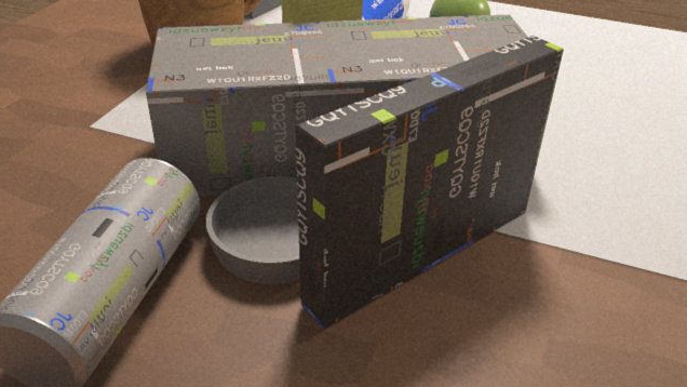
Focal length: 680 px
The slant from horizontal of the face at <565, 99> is 0 deg.
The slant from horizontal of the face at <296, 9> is 90 deg.
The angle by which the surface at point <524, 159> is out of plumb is 0 deg.
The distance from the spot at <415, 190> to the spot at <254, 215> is 125 mm.
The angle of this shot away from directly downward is 53 deg.
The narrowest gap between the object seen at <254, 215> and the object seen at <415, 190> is 13 mm.
